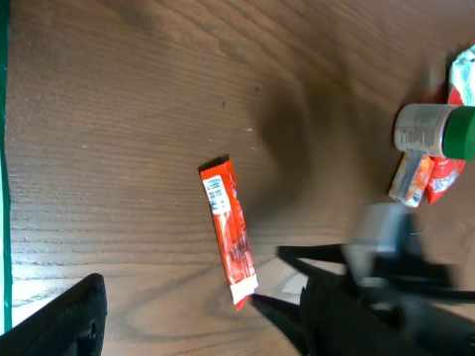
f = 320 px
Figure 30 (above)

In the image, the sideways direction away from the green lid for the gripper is left.
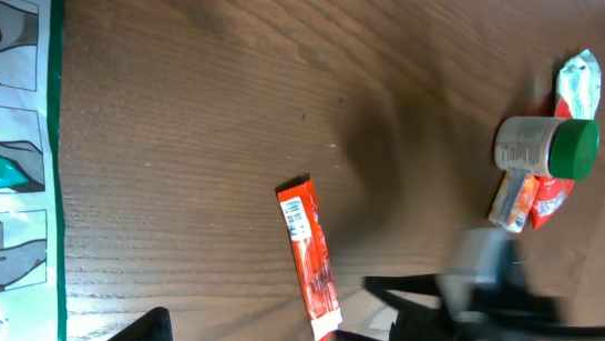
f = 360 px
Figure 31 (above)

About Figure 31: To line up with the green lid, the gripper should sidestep right.
